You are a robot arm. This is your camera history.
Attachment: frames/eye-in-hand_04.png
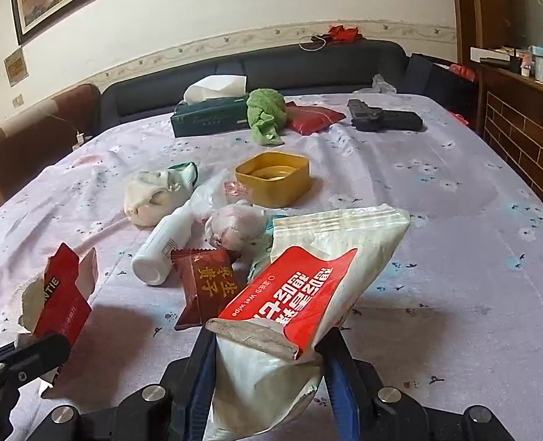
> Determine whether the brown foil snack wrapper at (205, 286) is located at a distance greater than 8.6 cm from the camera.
Yes.
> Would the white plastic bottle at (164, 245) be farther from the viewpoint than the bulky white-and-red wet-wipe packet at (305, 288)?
Yes.
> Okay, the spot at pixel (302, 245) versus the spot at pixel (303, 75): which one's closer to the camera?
spot at pixel (302, 245)
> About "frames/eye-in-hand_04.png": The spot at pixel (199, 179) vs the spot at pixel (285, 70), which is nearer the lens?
spot at pixel (199, 179)
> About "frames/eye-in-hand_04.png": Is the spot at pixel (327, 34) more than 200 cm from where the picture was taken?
No.
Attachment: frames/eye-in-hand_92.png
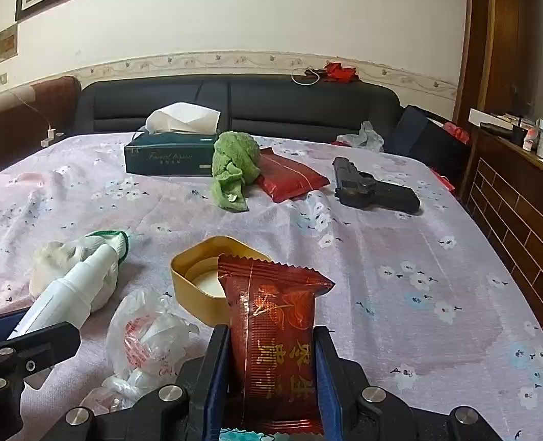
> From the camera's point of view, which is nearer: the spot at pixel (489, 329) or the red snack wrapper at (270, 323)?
red snack wrapper at (270, 323)
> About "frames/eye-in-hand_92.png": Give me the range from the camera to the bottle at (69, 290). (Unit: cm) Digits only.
14.1
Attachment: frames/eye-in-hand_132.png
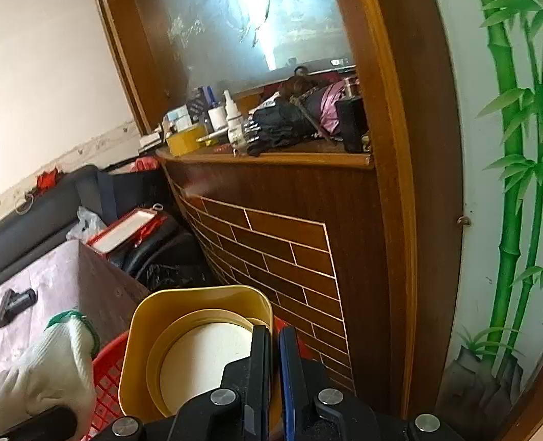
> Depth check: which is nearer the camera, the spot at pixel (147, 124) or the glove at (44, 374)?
glove at (44, 374)
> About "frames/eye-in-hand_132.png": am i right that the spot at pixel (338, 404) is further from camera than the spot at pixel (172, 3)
No.
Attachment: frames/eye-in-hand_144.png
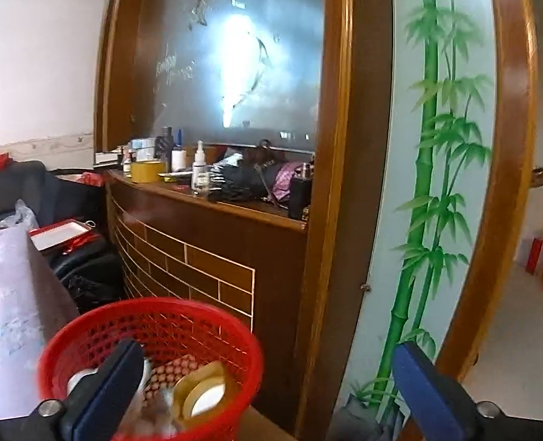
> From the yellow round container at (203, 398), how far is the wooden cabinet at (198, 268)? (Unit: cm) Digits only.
42.9
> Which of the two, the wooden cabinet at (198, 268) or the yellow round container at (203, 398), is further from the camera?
wooden cabinet
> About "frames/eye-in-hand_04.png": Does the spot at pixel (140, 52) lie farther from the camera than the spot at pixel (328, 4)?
Yes.
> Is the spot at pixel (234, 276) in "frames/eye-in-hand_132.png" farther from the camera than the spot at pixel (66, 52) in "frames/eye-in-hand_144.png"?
No.
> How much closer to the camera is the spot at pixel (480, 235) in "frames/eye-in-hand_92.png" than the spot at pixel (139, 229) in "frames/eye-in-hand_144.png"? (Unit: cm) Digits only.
49.6
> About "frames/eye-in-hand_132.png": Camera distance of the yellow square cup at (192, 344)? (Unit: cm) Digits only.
12.9
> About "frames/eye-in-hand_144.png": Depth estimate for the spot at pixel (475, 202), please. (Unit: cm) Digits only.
40.2
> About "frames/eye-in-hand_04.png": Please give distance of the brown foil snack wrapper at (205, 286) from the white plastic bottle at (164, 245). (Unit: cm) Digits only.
6.7
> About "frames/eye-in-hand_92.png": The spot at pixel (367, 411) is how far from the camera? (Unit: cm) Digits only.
6.6
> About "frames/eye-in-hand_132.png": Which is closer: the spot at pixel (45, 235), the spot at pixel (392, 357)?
spot at pixel (392, 357)
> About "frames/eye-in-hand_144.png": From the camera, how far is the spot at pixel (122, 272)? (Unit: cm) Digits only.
111.8
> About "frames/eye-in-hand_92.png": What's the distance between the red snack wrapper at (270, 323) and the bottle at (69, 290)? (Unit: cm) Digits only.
11.7
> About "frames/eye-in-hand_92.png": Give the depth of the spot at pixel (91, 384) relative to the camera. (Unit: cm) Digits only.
14.9
